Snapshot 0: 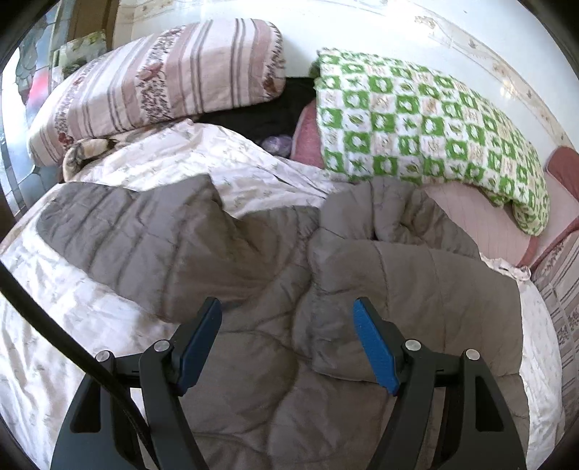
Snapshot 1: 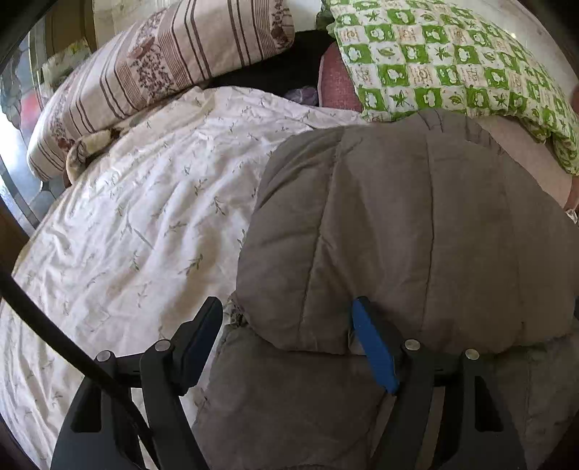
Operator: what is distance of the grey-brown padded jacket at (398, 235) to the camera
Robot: approximately 4.4 inches
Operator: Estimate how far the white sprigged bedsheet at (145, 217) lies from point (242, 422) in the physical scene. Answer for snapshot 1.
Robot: approximately 8.9 inches
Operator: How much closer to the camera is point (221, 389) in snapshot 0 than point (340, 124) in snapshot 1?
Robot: 6.8 inches
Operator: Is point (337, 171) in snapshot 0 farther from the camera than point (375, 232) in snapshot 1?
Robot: yes
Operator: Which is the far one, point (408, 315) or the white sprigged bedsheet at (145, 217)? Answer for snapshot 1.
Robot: the white sprigged bedsheet at (145, 217)
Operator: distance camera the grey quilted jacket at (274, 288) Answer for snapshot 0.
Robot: approximately 8.6 inches
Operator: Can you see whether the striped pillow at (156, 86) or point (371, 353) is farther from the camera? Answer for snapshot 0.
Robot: the striped pillow at (156, 86)
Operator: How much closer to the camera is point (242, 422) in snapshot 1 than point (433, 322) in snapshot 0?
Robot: 3.9 inches
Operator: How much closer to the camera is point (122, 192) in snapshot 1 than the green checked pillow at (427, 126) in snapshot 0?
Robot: 1.7 inches
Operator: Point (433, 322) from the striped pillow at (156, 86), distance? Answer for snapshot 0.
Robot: approximately 22.6 inches
